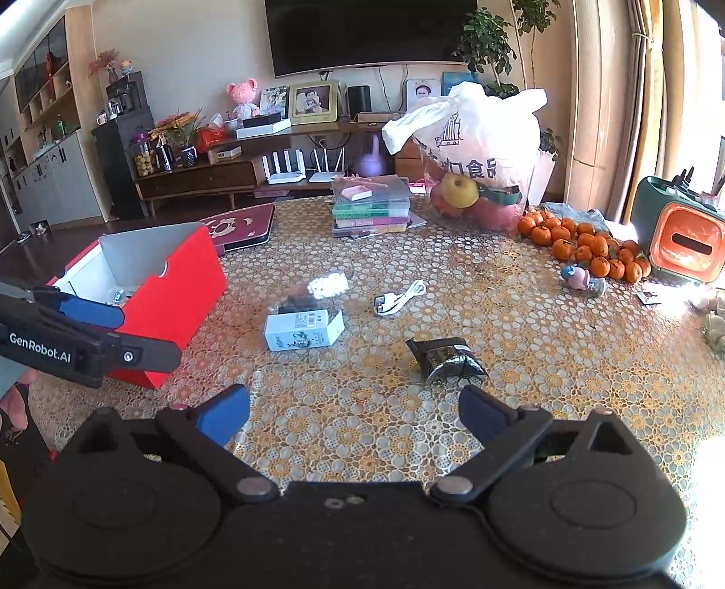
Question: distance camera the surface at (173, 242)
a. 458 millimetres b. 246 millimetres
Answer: a

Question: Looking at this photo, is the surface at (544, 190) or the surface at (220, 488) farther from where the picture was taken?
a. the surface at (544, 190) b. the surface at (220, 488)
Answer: a

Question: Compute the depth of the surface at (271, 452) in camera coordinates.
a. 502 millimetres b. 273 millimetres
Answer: b

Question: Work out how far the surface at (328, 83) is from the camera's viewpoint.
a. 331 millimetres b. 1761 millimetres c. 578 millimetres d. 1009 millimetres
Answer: b

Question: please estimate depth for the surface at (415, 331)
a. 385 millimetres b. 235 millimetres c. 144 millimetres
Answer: a

